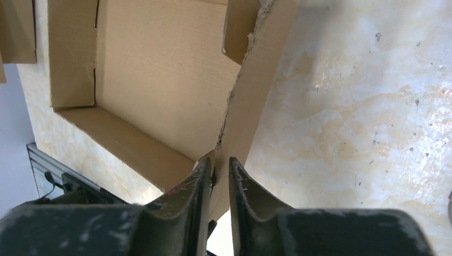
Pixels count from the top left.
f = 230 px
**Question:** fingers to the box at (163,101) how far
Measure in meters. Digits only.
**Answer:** 0.181

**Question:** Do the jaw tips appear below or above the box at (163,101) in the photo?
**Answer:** below

